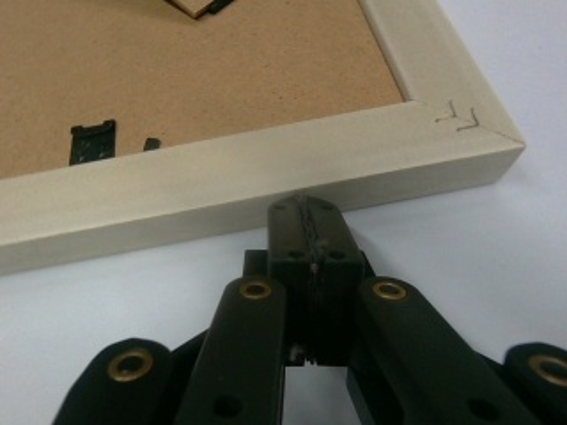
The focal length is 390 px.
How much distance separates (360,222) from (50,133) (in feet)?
0.442

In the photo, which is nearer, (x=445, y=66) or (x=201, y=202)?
(x=201, y=202)

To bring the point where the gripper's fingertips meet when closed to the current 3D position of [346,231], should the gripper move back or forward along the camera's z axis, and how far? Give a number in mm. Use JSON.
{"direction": "back", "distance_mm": 27}

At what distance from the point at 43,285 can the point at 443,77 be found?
16.4cm

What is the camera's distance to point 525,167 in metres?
0.157

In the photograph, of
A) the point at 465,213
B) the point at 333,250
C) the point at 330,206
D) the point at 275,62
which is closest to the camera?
the point at 333,250

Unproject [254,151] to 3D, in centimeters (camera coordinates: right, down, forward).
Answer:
(-1.0, -2.0, 12.5)

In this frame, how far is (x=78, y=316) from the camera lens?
135mm

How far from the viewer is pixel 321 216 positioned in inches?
3.65

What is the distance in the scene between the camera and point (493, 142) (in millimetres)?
120

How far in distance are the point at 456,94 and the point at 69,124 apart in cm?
15.5

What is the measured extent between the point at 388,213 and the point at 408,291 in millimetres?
74

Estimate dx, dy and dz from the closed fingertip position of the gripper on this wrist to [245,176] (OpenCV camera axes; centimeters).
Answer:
(-1.4, -1.7, 0.4)

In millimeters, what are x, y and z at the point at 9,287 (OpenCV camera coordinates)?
(-96, 27, 130)

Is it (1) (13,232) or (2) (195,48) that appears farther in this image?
(2) (195,48)

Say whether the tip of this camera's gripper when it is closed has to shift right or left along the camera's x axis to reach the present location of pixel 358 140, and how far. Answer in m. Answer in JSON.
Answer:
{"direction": "right", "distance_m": 0.022}

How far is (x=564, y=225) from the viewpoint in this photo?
14.3 centimetres

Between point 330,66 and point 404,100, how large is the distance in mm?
40

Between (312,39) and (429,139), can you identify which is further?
(312,39)

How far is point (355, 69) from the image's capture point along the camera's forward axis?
0.168 metres

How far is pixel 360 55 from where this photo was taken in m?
0.173

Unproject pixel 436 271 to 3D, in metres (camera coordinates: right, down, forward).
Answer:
(0.054, 0.021, 0.140)

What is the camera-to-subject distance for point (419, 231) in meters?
0.146

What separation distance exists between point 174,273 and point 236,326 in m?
0.070

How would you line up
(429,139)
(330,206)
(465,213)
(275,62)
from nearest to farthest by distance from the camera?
(330,206), (429,139), (465,213), (275,62)

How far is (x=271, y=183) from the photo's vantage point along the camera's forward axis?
0.114m

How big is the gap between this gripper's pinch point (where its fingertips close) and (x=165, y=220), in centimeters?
3.8
